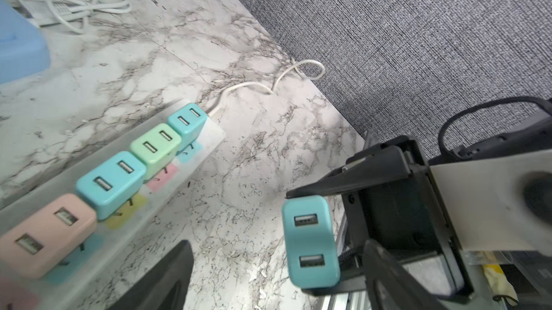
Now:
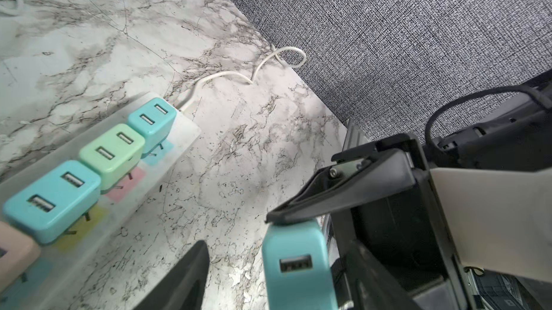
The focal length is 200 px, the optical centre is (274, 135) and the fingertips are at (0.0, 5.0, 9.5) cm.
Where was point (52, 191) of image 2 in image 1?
[110, 175]
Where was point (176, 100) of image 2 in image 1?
[204, 107]
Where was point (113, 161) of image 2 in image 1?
[156, 154]
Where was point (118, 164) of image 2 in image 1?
[160, 157]
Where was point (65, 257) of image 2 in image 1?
[112, 234]
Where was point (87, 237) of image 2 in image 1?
[130, 220]
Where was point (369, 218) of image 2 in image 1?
[377, 212]
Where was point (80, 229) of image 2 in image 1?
[124, 212]
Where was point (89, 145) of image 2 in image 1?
[137, 139]
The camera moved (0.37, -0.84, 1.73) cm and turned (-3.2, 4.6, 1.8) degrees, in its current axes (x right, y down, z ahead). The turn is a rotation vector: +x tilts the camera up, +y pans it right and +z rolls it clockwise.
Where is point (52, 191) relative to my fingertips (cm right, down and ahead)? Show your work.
Same point in image 1: (110, 175)
Lens distortion: small
Without the rotation = (110, 175) rotated by (3.2, -4.6, -1.8) degrees = (85, 172)
Shift in x = 85 - 52 = 33 px
Pixels from centre = 85 - 274 = -189 px
Depth = (focal length · move right - pixels from centre · move ahead) / shift = (200 · 0.37 - (-189) · 1.73) / 33 = (74 - (-326.97)) / 33 = 400.97 / 33 = 12.2 cm
Right of the camera ≈ -13.6 cm
Down from the camera ≈ 3.2 cm
From the fingertips = (right, down, depth) - fingertips = (-13.6, 3.2, 12.2) - (0.0, 5.0, 9.5) = (-13.6, -1.8, 2.7) cm
Would the fingertips close on that exact spot? no
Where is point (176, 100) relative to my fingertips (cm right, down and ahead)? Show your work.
Same point in image 1: (204, 107)
Lens distortion: small
Without the rotation = (204, 107) rotated by (3.2, -4.6, -1.8) degrees = (184, 97)
Shift in x = 184 - 176 = 8 px, too small to triangulate
Depth by eye ≈ 29.0 cm
Right of the camera ≈ -14.2 cm
Down from the camera ≈ -4.8 cm
From the fingertips = (right, down, depth) - fingertips = (-14.2, -4.8, 29.0) - (0.0, 5.0, 9.5) = (-14.2, -9.8, 19.5) cm
Would the fingertips close on that exact spot? no
